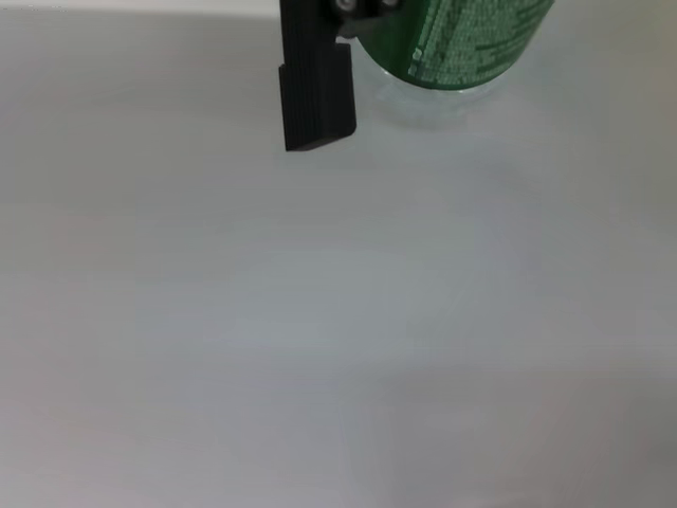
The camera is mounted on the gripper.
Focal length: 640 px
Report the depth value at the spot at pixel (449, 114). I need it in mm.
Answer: 226mm
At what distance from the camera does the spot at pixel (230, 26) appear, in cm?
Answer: 23.0cm
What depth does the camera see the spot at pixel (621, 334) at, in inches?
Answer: 8.3in
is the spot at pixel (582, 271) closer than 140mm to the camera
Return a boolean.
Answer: false
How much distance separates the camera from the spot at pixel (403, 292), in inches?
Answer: 8.2in
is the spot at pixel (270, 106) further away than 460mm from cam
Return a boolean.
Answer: false
